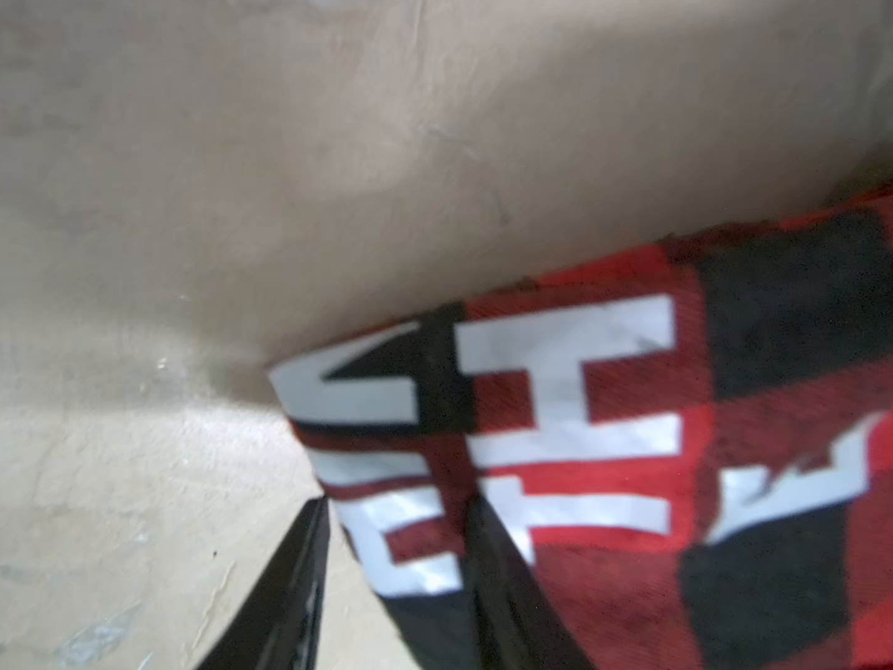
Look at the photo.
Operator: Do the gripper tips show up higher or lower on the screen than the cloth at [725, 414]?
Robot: lower
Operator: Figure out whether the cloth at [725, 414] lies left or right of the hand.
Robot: right
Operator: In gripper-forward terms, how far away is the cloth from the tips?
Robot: roughly 1.2 centimeters
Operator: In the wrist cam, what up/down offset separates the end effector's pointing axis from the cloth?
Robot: up: 1.8 centimeters
